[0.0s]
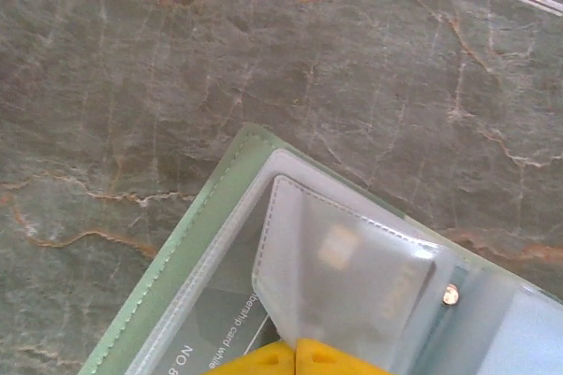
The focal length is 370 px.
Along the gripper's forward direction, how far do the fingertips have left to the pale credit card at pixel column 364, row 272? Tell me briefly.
Around 1.9 cm to go.
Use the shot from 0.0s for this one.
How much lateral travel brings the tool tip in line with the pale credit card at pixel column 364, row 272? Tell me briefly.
1.9 cm to the right, roughly.
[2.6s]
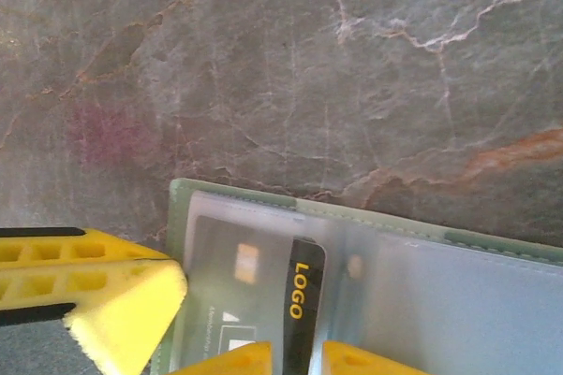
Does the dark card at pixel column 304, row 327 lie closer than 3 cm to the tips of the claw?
yes
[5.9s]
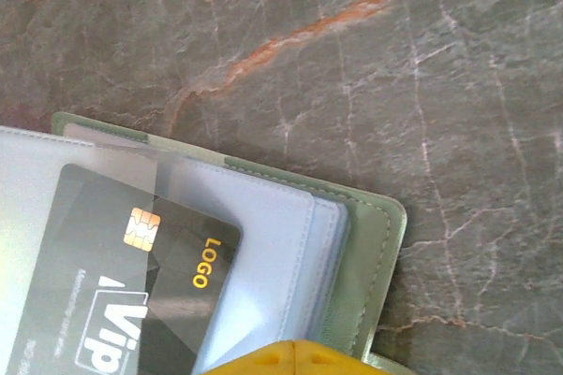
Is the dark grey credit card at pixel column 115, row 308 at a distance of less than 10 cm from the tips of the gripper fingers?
yes
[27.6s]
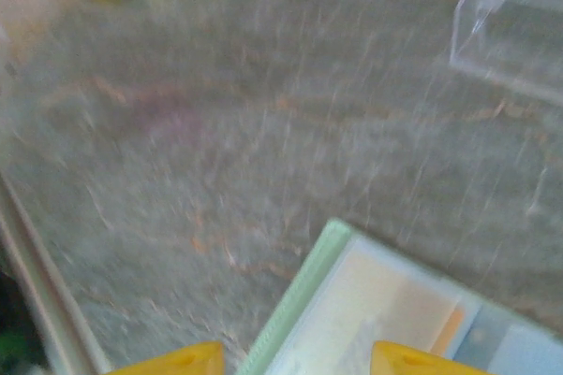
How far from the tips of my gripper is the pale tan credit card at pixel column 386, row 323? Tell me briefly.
Looks like 7.7 cm.
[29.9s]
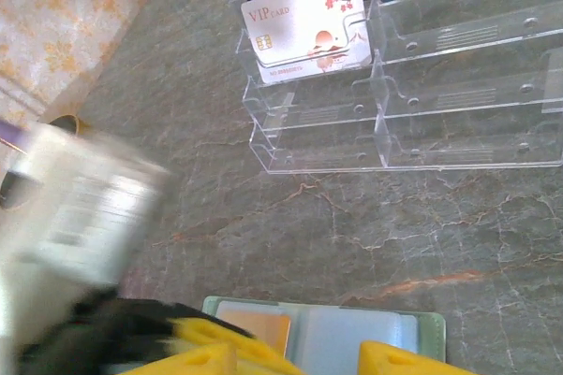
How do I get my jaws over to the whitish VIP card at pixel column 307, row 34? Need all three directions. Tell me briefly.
Head 0.7 cm to the right, 7.9 cm up and 20.0 cm forward.
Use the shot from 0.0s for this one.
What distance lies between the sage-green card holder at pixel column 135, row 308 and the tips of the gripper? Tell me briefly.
It measures 5.6 cm.
